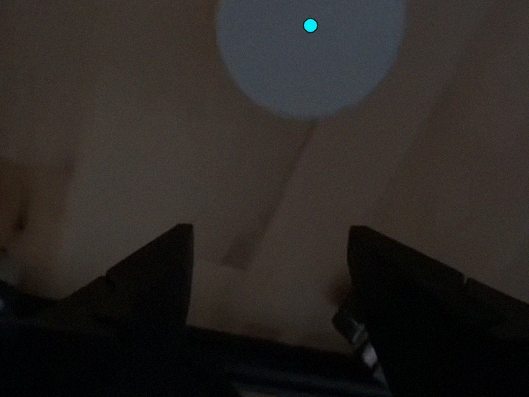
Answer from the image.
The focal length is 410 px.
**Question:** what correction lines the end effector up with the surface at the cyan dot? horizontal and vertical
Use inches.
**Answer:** right 0.3 inches, then up 2.2 inches

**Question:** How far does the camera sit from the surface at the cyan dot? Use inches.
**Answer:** 3.8 inches

